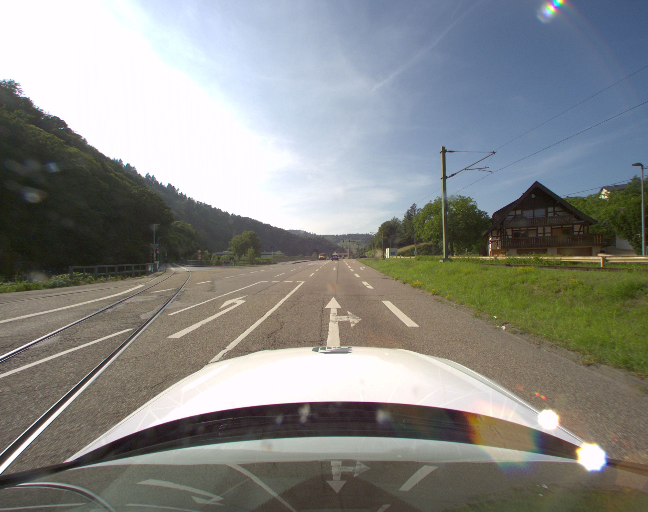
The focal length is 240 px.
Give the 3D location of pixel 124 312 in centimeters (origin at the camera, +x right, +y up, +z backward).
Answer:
(-502, -141, -597)

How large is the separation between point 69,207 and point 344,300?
262ft

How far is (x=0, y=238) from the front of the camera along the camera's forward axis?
46.0 meters

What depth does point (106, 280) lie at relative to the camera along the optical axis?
14.7 meters

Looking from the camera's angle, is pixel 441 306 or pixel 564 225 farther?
pixel 564 225

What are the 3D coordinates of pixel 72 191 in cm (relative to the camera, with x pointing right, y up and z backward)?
(-6656, 1613, -6312)

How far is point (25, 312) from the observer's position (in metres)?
6.00

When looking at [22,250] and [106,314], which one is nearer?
[106,314]

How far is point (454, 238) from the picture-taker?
46.2 metres

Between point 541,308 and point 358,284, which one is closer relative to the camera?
point 541,308

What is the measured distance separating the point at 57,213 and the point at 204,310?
316ft

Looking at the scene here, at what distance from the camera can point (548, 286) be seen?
6.63 m

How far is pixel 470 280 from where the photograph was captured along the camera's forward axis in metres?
9.12

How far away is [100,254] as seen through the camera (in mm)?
69846

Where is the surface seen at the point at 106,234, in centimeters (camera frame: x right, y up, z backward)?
(-6744, 616, -7355)

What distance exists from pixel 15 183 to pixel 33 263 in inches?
714

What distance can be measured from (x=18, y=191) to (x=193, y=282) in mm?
92574

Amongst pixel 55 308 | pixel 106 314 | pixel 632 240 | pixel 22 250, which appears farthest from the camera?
pixel 22 250

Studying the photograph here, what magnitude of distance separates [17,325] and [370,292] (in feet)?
30.2

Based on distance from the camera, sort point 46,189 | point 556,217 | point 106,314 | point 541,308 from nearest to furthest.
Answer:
point 541,308 → point 106,314 → point 556,217 → point 46,189

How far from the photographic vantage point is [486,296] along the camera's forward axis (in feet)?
22.2

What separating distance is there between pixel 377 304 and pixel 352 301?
0.85 m

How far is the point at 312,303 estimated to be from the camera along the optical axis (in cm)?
748
